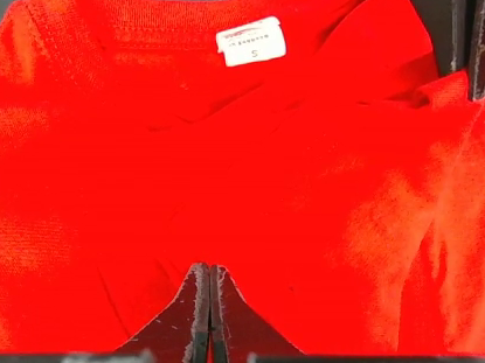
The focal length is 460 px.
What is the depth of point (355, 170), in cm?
17.6
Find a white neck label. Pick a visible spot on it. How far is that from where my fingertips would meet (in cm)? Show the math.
Where the fingertips would meet: pixel (208, 275), depth ≈ 14.9 cm
White neck label: pixel (253, 40), depth ≈ 18.7 cm
Ahead = object depth − fingertip depth = 18.7 − 14.9 = 3.8 cm
Right of the fingertips ≈ 1.8 cm
Down from the fingertips ≈ -9.2 cm
Total distance = √(ahead² + right² + down²) = √(3.8² + 1.8² + (-9.2)²) = 10.1 cm
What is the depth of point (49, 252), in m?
0.149
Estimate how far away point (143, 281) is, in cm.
16.3
